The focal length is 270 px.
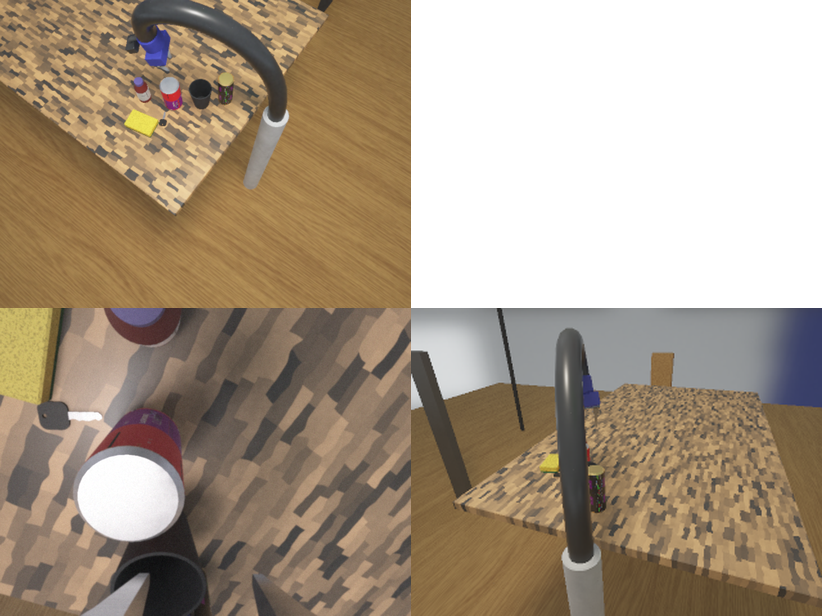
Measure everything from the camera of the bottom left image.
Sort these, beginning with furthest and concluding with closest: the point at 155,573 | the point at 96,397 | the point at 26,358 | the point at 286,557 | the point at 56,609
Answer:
the point at 56,609, the point at 286,557, the point at 155,573, the point at 96,397, the point at 26,358

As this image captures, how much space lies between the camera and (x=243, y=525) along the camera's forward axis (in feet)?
1.067

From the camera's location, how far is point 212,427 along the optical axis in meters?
0.275

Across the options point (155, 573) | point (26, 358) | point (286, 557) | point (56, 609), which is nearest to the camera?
point (26, 358)

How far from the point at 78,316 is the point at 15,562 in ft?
0.909

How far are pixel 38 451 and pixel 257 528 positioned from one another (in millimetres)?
254

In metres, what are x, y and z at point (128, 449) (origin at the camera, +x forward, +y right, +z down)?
(0.151, -0.043, -0.007)

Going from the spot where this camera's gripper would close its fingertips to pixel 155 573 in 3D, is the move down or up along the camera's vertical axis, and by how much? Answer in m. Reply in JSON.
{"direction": "down", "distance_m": 0.068}

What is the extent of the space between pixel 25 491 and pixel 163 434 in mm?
184

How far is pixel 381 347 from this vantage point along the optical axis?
263mm

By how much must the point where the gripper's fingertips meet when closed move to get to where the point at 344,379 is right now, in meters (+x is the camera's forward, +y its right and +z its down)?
(0.160, 0.142, -0.130)

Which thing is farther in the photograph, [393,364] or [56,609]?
[56,609]

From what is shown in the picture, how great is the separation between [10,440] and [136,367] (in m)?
0.141

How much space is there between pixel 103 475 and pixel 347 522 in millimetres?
311

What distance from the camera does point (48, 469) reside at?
0.274 m

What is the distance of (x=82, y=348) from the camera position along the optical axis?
0.236 m

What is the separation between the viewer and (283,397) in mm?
271

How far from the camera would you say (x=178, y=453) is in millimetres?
196

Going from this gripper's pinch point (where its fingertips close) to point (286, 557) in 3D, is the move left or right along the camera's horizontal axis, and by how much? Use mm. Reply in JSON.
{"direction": "right", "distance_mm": 107}

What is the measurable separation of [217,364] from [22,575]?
32.7 cm

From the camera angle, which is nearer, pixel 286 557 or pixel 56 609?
pixel 286 557

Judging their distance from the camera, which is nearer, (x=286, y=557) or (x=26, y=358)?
(x=26, y=358)

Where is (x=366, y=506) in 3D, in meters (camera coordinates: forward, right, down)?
(0.334, 0.199, 0.055)

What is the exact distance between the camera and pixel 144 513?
6.48 inches

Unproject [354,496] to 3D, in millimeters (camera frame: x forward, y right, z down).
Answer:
(326, 181, 42)

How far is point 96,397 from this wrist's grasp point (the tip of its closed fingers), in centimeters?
20.4

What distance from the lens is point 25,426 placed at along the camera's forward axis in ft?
0.838
